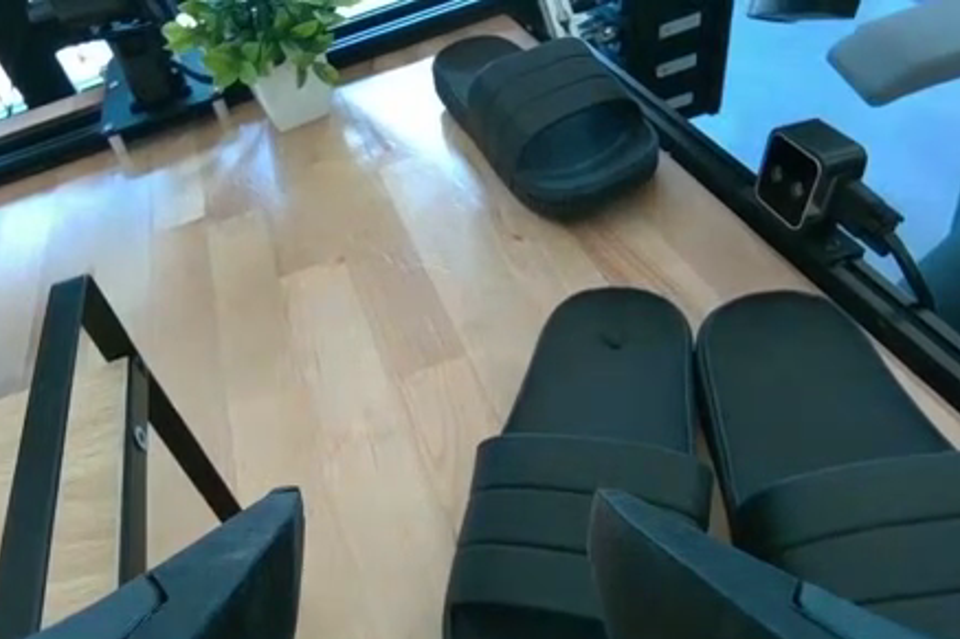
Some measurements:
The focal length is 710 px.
How much approach distance remains between the fingertips and the black slide at <539, 102>? A rough figure will do.
40 centimetres.

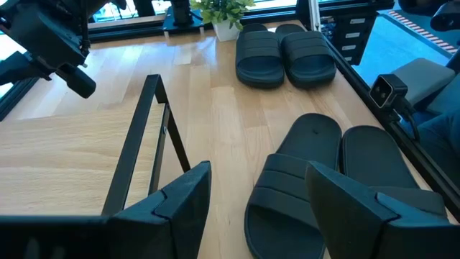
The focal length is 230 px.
How much approach distance remains between the fingertips and the black slide at <259, 62>? A rough figure will do.
39 centimetres.

